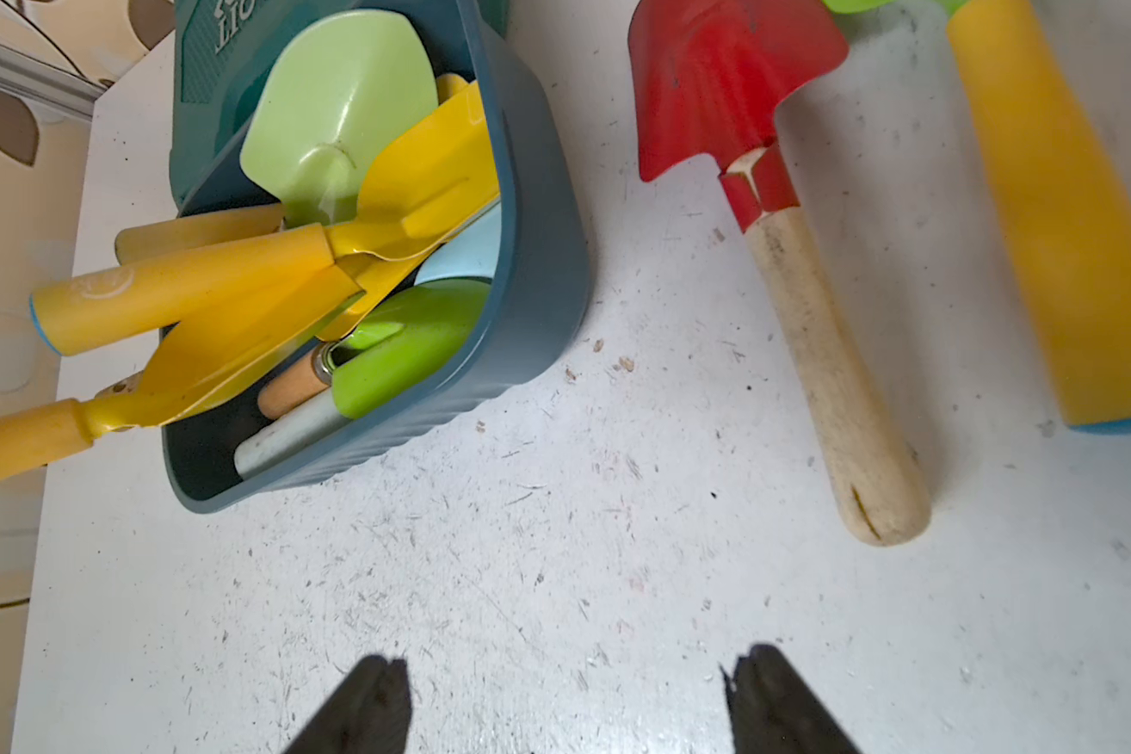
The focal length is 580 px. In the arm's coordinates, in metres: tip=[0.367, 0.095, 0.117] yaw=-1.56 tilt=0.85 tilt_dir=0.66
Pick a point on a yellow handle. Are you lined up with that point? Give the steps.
Yellow handle: at (1124, 364)
Spot straight below the gripper: (753, 584)
Gap right in the picture ≈ 0.090 m
Gap up in the picture ≈ 0.054 m
Picture right, in the arm's axes = (cos(yaw), sin(yaw)) = (cos(-1.56), sin(-1.56)) = (0.011, -1.000)
Picture up, in the arm's axes = (-sin(yaw), cos(yaw)) = (1.000, 0.011)
Move = gap right × picture right + gap up × picture up = 0.090 × (0.011, -1.000) + 0.054 × (1.000, 0.011) = (0.055, -0.089) m
New position = tip + move = (0.367, 0.095) + (0.055, -0.089) = (0.422, 0.006) m
Distance to move = √(0.055² + (-0.089)²) = 0.105 m
Lined up (within 0.02 m)? 0.105 ≥ 0.02, so no
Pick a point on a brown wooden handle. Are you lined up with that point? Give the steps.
Brown wooden handle: at (878, 483)
Spot straight below the gripper: (753, 584)
Gap right in the picture ≈ 0.040 m
Gap up in the picture ≈ 0.030 m
Picture right, in the arm's axes = (cos(yaw), sin(yaw)) = (cos(-1.56), sin(-1.56)) = (0.011, -1.000)
Picture up, in the arm's axes = (-sin(yaw), cos(yaw)) = (1.000, 0.011)
Move = gap right × picture right + gap up × picture up = 0.040 × (0.011, -1.000) + 0.030 × (1.000, 0.011) = (0.030, -0.040) m
New position = tip + move = (0.367, 0.095) + (0.030, -0.040) = (0.397, 0.055) m
Distance to move = √(0.030² + (-0.040)²) = 0.050 m
Lined up (within 0.02 m)? 0.050 ≥ 0.02, so no
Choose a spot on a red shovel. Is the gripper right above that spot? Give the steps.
Red shovel: at (734, 34)
Spot straight below the gripper: (753, 584)
Gap right in the picture ≈ 0.011 m (measured in the arm's xy plane; from this camera angle, the point appears left of the landing spot)
Gap up in the picture ≈ 0.159 m
Picture right, in the arm's axes = (cos(yaw), sin(yaw)) = (cos(-1.56), sin(-1.56)) = (0.011, -1.000)
Picture up, in the arm's axes = (-sin(yaw), cos(yaw)) = (1.000, 0.011)
Move = gap right × picture right + gap up × picture up = 0.011 × (0.011, -1.000) + 0.159 × (1.000, 0.011) = (0.159, -0.009) m
New position = tip + move = (0.367, 0.095) + (0.159, -0.009) = (0.526, 0.086) m
Distance to move = √(0.159² + (-0.009)²) = 0.159 m
Lined up (within 0.02 m)? 0.159 ≥ 0.02, so no
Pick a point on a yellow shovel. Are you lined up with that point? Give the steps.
Yellow shovel: at (200, 367)
Spot straight below the gripper: (753, 584)
Gap right in the picture ≈ -0.169 m
Gap up in the picture ≈ 0.066 m
Picture right, in the arm's axes = (cos(yaw), sin(yaw)) = (cos(-1.56), sin(-1.56)) = (0.011, -1.000)
Picture up, in the arm's axes = (-sin(yaw), cos(yaw)) = (1.000, 0.011)
Move = gap right × picture right + gap up × picture up = -0.169 × (0.011, -1.000) + 0.066 × (1.000, 0.011) = (0.064, 0.170) m
New position = tip + move = (0.367, 0.095) + (0.064, 0.170) = (0.431, 0.265) m
Distance to move = √(0.064² + 0.170²) = 0.182 m
Lined up (within 0.02 m)? 0.182 ≥ 0.02, so no
